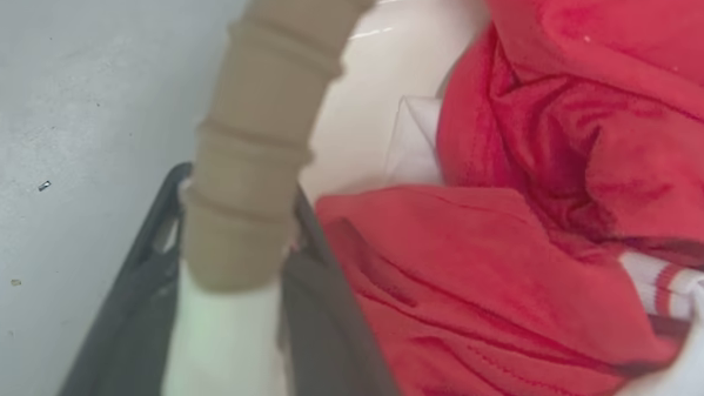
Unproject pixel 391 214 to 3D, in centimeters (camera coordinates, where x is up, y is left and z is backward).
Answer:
(-0.6, -1.4, -21.3)

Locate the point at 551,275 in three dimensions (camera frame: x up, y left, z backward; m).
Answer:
(-0.025, -0.064, -0.206)

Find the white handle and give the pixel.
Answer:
(220,395)

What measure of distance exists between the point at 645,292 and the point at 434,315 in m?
0.071

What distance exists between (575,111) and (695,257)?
0.063 m

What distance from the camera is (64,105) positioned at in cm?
41.3

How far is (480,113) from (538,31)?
0.039 metres

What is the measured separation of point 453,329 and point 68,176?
0.335m

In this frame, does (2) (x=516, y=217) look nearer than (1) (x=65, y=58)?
Yes

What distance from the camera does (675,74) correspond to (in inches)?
8.45

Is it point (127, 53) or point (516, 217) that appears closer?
point (516, 217)

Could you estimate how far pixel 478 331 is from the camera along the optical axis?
214 mm

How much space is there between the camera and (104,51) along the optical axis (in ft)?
1.366

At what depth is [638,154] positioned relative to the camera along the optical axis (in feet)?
0.681

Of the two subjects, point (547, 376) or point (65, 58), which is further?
point (65, 58)

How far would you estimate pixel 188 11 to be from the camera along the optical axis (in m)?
0.431

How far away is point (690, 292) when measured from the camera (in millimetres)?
210

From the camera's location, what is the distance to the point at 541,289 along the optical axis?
0.684ft
